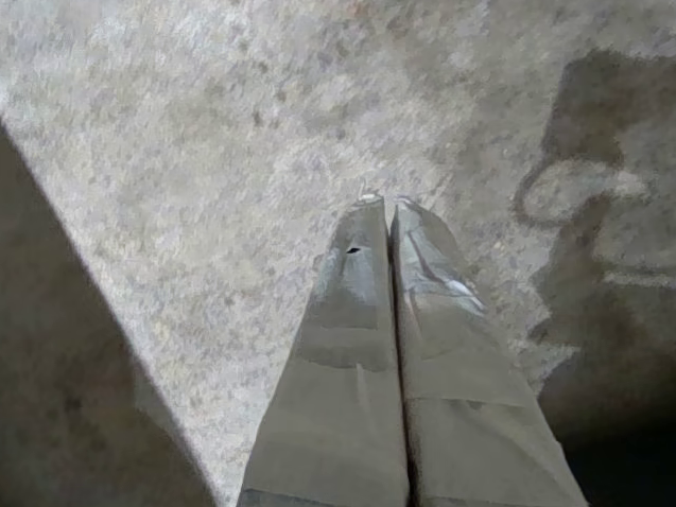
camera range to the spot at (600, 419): 0.511m.
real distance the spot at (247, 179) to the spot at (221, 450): 0.222m.
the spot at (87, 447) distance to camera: 0.539m.
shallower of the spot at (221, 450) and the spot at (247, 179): The spot at (247, 179).
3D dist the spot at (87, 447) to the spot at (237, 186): 0.254m.
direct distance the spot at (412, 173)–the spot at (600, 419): 0.237m.
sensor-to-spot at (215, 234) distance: 0.463m.
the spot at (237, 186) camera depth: 0.449m.
